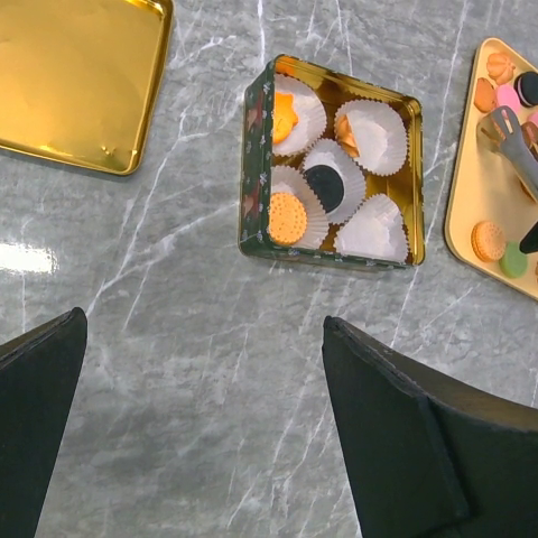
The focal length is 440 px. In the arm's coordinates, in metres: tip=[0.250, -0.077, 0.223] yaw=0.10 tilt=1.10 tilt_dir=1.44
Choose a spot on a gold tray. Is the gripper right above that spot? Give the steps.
Gold tray: pixel (50, 79)
Spot straight below the gripper: (102, 335)
Offset right in the image ≈ -0.052 m
Offset up in the image ≈ 0.200 m
Image right, in the arm's axes = (cos(yaw), sin(yaw)) = (cos(0.10), sin(0.10)) = (0.995, 0.100)
Image up, in the arm's axes = (-sin(yaw), cos(yaw)) = (-0.100, 0.995)
Move = offset right · image right + offset up · image up = -0.052 · (0.995, 0.100) + 0.200 · (-0.100, 0.995) = (-0.072, 0.194) m
Goal = tip + move = (0.250, -0.077) + (-0.072, 0.194) = (0.178, 0.117) m
Length of the move = √((-0.072)² + 0.194²) = 0.207 m
Lined up (within 0.02 m)? 0.207 ≥ 0.02, so no
